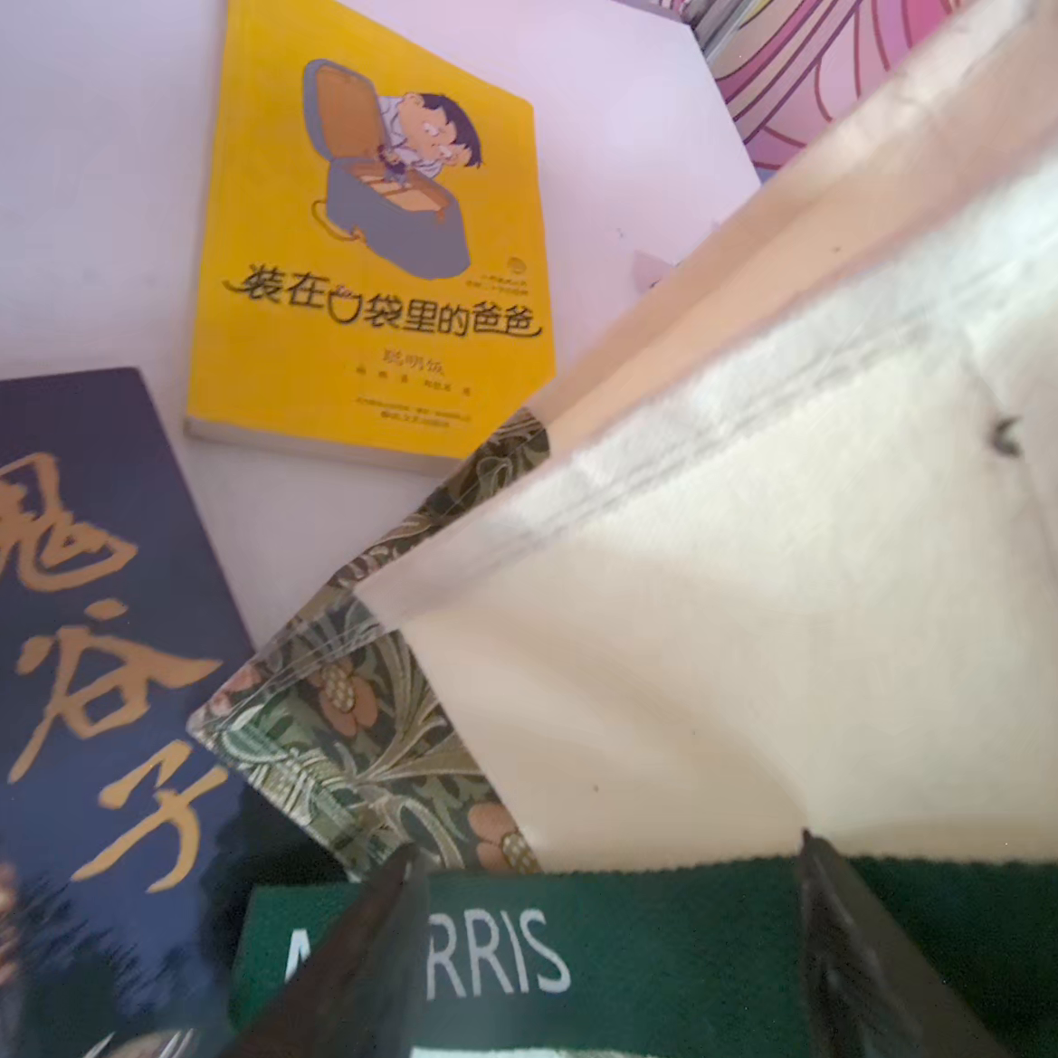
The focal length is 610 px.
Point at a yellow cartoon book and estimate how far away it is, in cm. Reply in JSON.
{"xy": [372, 322], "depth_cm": 25.0}
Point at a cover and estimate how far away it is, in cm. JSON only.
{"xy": [4, 853], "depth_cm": 15.5}
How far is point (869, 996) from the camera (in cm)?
7.4
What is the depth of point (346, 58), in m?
0.280
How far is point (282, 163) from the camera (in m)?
0.249
